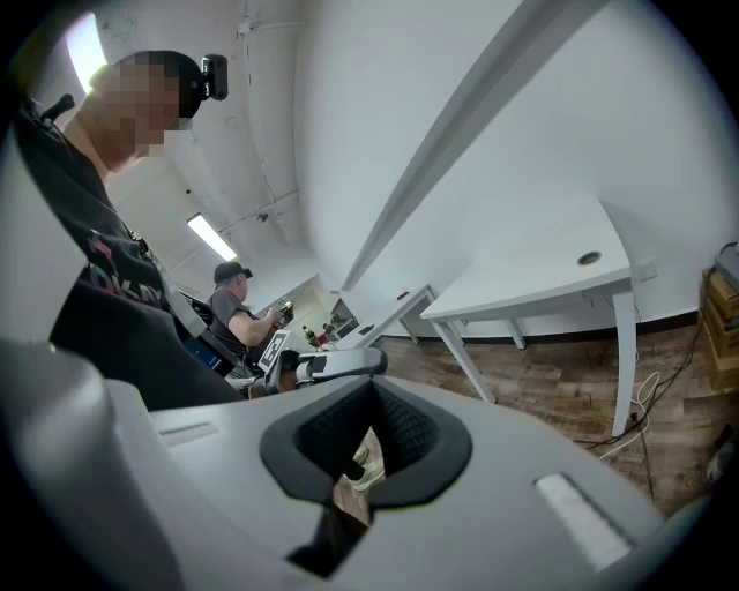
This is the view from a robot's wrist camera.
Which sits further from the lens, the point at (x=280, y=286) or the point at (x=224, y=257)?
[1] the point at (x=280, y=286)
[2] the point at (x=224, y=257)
1
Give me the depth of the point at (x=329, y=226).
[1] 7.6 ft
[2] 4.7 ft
1
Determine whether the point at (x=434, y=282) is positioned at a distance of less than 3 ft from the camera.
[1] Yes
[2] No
2
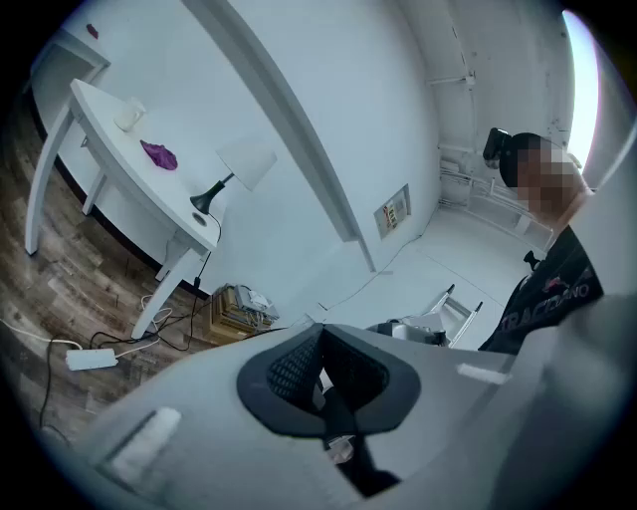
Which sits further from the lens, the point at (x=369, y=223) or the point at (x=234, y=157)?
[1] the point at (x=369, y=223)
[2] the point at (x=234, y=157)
1
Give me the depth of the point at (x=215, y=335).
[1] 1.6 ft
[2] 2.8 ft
2
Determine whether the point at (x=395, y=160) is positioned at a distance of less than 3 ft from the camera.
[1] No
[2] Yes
1
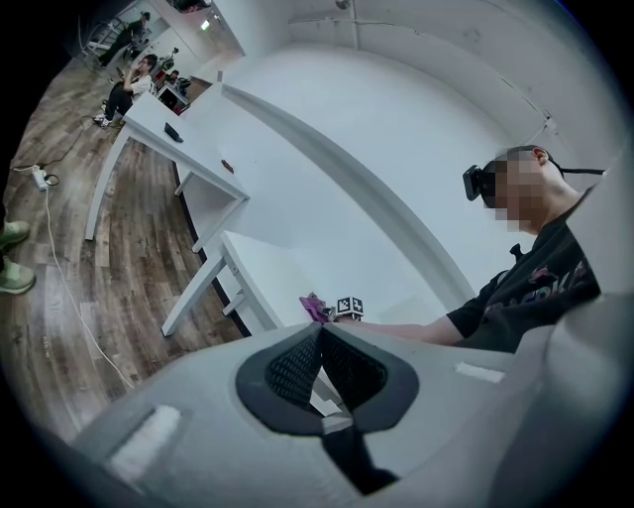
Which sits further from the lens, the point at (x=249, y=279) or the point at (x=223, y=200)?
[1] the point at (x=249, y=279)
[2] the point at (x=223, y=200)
2
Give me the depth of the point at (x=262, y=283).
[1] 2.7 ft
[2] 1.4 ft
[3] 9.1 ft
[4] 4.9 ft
2
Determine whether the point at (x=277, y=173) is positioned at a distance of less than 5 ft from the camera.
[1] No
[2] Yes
2
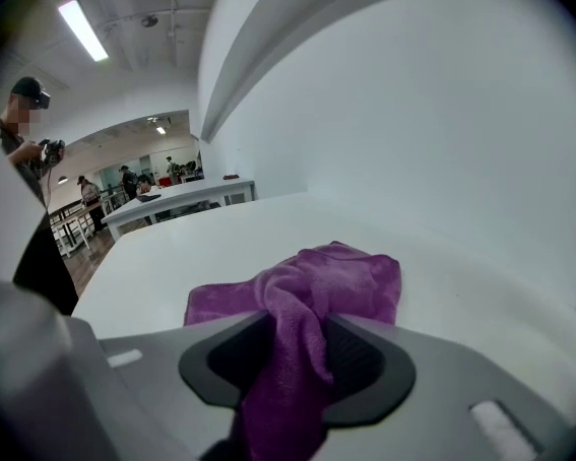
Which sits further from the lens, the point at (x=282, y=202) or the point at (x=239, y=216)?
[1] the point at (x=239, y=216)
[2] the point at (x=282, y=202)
2
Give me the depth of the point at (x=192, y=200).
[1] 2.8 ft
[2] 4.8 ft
1
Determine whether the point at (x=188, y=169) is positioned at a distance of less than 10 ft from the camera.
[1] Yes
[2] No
2
